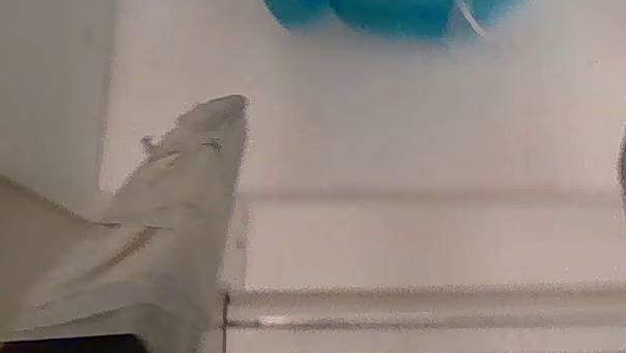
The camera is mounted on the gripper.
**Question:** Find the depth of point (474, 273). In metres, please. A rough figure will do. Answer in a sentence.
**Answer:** Point (474, 273) appears at a camera distance of 0.68 metres.

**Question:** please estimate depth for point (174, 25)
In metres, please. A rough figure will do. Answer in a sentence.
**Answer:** From where the picture was taken, point (174, 25) is about 0.27 metres away.

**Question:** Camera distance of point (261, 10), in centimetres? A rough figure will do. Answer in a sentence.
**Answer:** The range from the camera to point (261, 10) is 28 centimetres.

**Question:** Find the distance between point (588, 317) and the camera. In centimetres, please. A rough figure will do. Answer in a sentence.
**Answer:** The range from the camera to point (588, 317) is 67 centimetres.

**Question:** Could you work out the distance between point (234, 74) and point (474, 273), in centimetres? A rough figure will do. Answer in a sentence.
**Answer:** The Euclidean distance from point (234, 74) to point (474, 273) measures 48 centimetres.

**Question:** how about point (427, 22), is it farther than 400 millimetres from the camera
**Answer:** No

